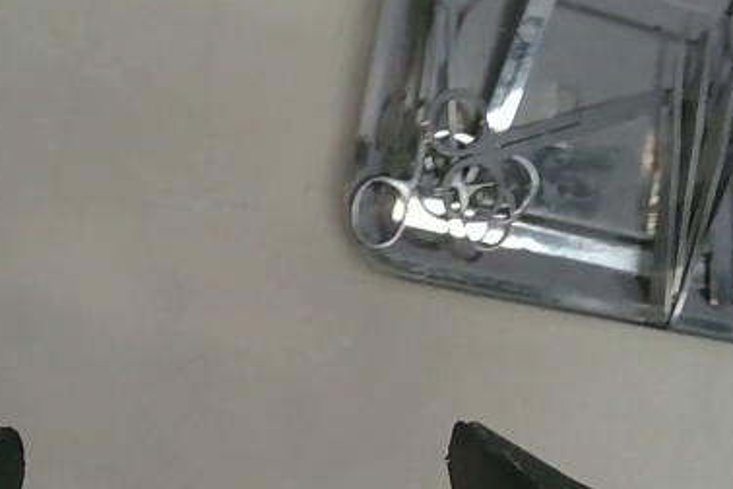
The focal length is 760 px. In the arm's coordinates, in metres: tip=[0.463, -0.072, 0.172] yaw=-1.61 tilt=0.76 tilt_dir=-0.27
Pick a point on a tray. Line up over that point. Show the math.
Tray: at (615, 101)
Where the gripper would land: (168, 330)
Offset right in the picture ≈ 0.191 m
Offset up in the picture ≈ 0.097 m
Picture right, in the arm's axes = (cos(yaw), sin(yaw)) = (cos(-1.61), sin(-1.61)) = (-0.039, -0.999)
Picture up, in the arm's axes = (-sin(yaw), cos(yaw)) = (0.999, -0.039)
Move = offset right × picture right + offset up × picture up = 0.191 × (-0.039, -0.999) + 0.097 × (0.999, -0.039) = (0.089, -0.195) m
Goal = tip + move = (0.463, -0.072) + (0.089, -0.195) = (0.552, -0.267) m
Distance to move = √(0.089² + (-0.195)²) = 0.214 m
Lined up before the move (within 0.02 m)? 0.214 ≥ 0.02, so no
